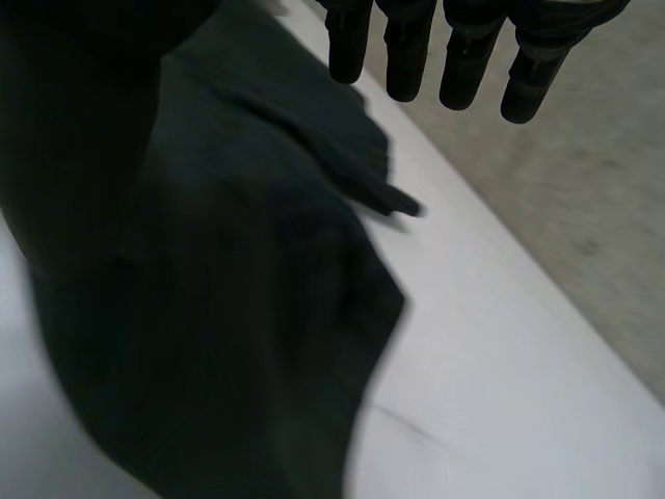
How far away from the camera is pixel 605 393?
17.63 inches

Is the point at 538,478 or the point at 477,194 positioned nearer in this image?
the point at 538,478

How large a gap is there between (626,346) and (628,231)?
0.543 ft

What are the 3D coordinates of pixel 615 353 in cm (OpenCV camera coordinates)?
(41.5, 15.6, 58.7)

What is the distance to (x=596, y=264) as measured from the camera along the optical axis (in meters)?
0.594

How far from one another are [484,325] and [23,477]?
0.335 m

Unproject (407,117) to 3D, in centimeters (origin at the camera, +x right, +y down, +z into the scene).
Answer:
(14.6, -23.7, 75.6)

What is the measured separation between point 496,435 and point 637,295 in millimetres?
441

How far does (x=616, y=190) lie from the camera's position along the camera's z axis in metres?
0.573

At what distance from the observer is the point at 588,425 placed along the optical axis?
0.365 metres

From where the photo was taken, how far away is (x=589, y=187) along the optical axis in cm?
59.3

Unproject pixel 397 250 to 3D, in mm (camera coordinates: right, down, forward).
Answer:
(59, 3, 356)

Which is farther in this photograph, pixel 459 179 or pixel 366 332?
pixel 459 179

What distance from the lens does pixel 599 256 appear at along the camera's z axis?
23.33 inches

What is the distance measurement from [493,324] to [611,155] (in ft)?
1.231

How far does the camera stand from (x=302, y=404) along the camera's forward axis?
185 millimetres

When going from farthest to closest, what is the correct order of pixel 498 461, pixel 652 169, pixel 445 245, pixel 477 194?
pixel 477 194 → pixel 652 169 → pixel 445 245 → pixel 498 461

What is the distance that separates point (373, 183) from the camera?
391 mm

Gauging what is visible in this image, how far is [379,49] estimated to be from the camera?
2.582 ft

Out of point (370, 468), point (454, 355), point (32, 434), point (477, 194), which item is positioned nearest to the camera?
point (32, 434)

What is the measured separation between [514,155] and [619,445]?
16.96 inches

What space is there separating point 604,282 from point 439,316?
0.411 m

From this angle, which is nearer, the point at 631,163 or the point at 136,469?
the point at 136,469
